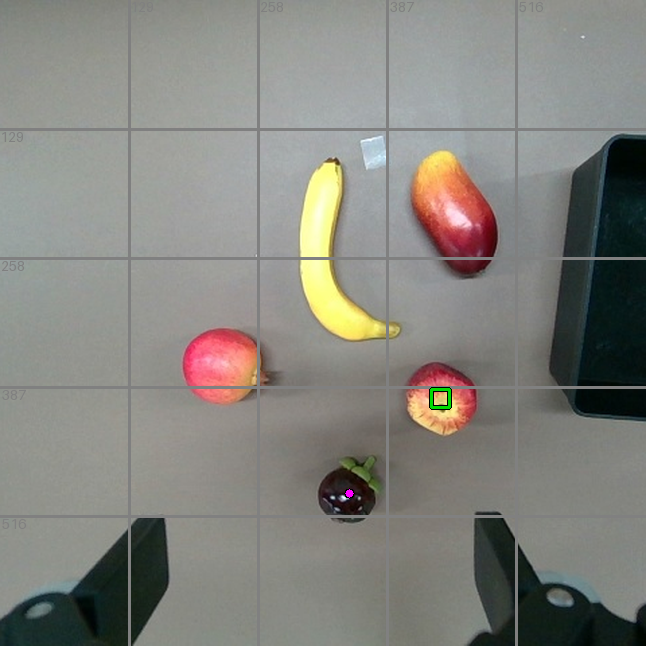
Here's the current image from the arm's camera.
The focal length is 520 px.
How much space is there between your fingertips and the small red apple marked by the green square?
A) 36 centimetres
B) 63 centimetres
A)
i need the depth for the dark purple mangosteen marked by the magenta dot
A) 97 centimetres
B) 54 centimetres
B)
